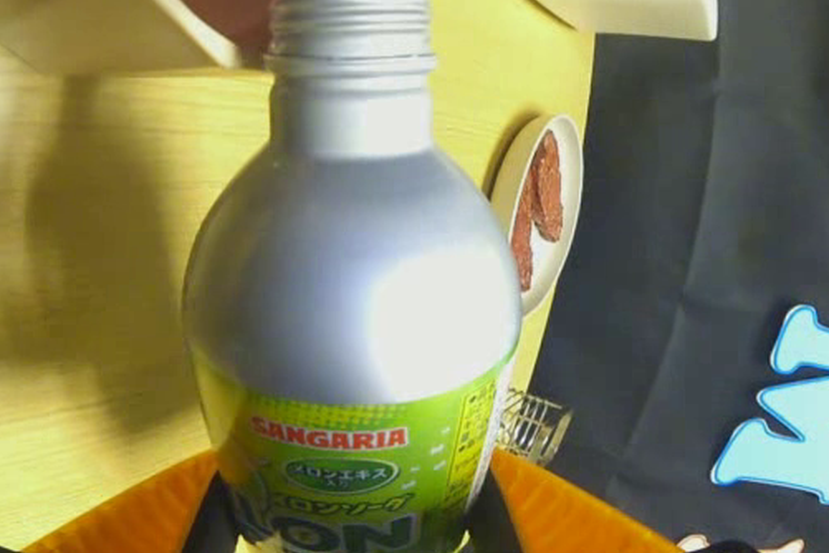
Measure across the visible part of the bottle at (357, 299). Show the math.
Actual size ≈ 5.9 cm
Endpoints: (187, 344), (512, 259)
Apparent size = √((512 − 187)² + (344 − 259)²) = 336 px
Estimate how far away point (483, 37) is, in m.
0.373
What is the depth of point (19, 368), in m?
0.177
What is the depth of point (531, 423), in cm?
46.1
